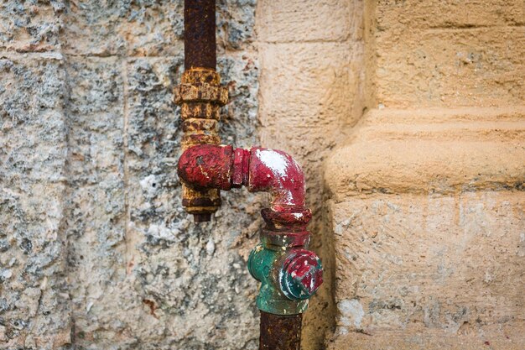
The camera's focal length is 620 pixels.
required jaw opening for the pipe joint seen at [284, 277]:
7cm
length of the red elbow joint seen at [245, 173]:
13cm
